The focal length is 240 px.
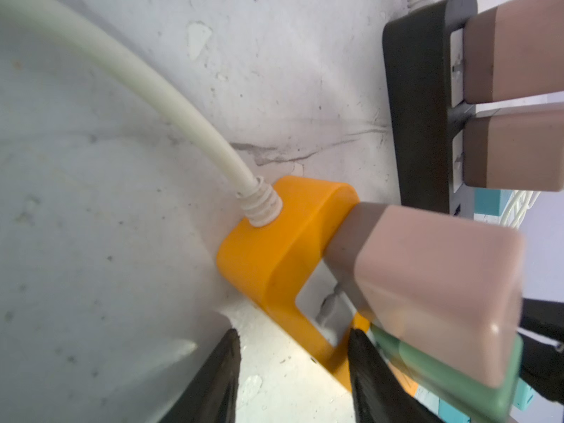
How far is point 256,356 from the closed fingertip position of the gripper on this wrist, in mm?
24

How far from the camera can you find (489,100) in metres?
0.121

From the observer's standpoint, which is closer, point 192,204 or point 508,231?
point 508,231

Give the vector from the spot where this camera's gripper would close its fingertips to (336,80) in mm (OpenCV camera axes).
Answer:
(21, -108, 17)

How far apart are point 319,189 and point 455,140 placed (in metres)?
0.110

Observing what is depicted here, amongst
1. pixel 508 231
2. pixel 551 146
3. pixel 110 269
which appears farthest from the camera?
pixel 551 146

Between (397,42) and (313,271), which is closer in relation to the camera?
(313,271)

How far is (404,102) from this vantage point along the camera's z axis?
0.133 metres

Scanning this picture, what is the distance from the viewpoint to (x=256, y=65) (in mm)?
87

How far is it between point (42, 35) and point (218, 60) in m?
0.041

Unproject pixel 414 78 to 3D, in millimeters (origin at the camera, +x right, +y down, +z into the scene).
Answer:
(72, -68, 124)

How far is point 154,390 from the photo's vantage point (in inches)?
3.32

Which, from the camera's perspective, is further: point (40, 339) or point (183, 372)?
point (183, 372)

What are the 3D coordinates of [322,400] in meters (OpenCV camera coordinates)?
(0.025, 0.106, 0.143)

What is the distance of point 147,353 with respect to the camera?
8.1cm

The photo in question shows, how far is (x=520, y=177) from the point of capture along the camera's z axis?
0.124 metres

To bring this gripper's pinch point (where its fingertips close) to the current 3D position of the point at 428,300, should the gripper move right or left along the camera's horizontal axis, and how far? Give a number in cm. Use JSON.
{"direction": "right", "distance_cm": 2.8}

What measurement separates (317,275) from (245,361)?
0.057 meters

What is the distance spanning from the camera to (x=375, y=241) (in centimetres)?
6.5

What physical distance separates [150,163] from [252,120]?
0.038 meters

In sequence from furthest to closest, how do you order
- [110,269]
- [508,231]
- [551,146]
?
1. [551,146]
2. [110,269]
3. [508,231]

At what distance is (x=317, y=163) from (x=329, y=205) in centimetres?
4.2

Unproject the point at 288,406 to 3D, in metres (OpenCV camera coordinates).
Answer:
(0.004, 0.096, 0.127)

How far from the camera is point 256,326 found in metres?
0.106

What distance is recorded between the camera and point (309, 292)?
0.250 ft

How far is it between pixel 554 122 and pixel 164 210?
17.4 cm

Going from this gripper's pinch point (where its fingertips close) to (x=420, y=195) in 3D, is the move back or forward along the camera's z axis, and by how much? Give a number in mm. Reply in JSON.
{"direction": "forward", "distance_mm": 58}
